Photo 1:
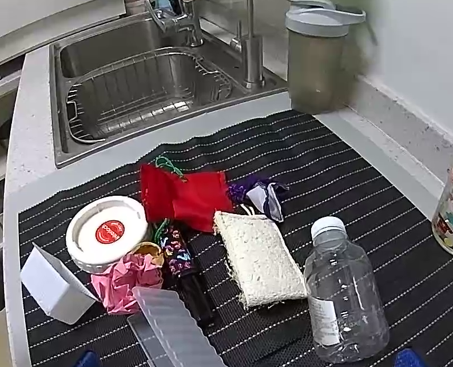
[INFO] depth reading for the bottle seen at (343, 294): 10 inches
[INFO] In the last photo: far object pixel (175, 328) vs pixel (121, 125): pixel (121, 125)
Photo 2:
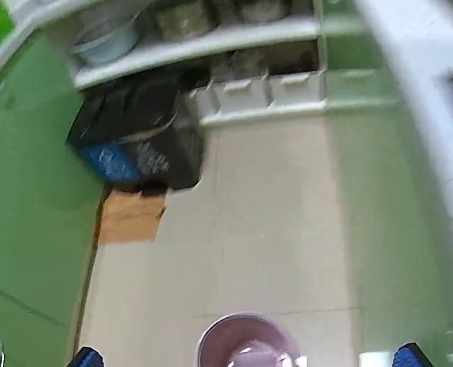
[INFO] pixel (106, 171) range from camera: 51 inches
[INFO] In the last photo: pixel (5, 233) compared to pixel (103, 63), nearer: pixel (5, 233)
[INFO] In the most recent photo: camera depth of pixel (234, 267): 43 inches
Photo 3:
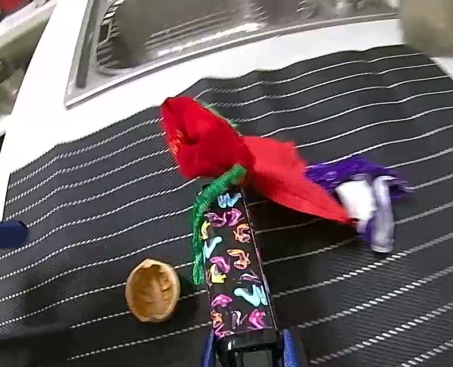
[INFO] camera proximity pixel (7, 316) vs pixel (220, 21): pixel (7, 316)
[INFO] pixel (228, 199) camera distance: 6 inches
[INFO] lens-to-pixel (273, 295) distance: 7 inches
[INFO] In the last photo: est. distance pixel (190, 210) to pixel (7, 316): 7 inches
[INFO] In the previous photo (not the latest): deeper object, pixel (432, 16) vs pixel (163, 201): pixel (163, 201)
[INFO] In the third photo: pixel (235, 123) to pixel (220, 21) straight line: 18 inches
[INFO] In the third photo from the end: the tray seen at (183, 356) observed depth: 9 inches
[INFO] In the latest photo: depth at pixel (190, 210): 9 inches
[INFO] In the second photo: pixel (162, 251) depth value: 48 inches
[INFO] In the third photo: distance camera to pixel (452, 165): 9 inches
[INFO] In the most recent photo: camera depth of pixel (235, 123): 11 inches
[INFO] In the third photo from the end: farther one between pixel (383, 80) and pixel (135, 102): pixel (135, 102)
